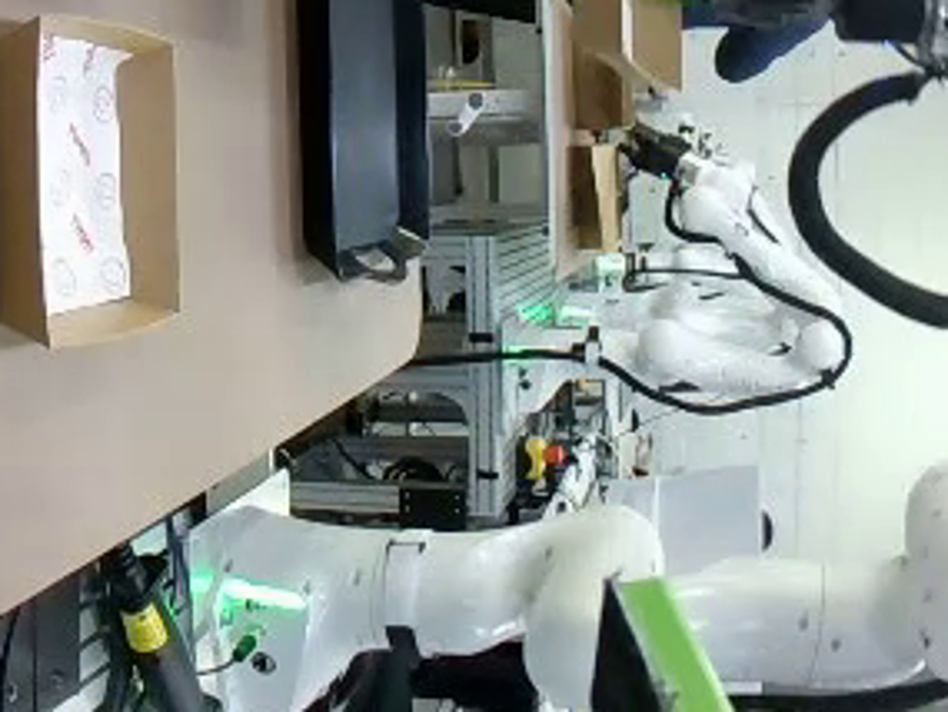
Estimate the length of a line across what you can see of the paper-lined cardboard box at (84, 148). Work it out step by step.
Physical size ≈ 15.7 cm
Edges: (84, 21), (84, 344)
Size in the image = 344 - 21 = 323 px
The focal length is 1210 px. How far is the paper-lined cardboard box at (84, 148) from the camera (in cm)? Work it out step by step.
Depth = focal length × physical size / size in the image = 1210 × 15.7 / 323 = 58.8 cm
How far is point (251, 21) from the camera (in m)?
0.787
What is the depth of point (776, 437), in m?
4.614
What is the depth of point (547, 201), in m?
2.494
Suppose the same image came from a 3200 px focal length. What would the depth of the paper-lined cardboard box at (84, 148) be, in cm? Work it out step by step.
Depth = focal length × physical size / size in the image = 3200 × 15.7 / 323 = 155.5 cm
